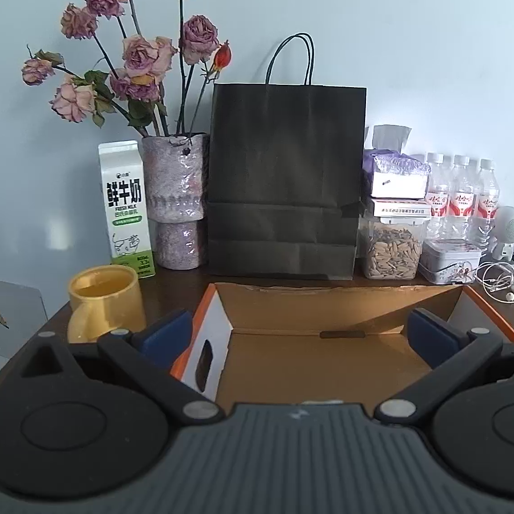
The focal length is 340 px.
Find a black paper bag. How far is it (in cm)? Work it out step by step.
Pixel: (285, 148)
Opposite edges: (209, 151), (361, 159)
Size in the image = sqrt((361 - 209)^2 + (159 - 151)^2) = 152 px
True size: about 24.8 cm
Distance from the camera = focal length * true size / size in the image = 340 * 24.8 / 152 = 55.5 cm
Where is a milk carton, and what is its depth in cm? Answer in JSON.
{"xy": [120, 162], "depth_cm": 47.8}
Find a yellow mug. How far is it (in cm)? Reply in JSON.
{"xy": [115, 298], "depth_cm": 33.7}
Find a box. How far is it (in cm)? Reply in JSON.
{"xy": [263, 345], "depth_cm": 38.9}
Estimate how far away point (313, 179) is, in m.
0.547
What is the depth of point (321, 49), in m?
0.579
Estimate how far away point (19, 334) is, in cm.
76.4
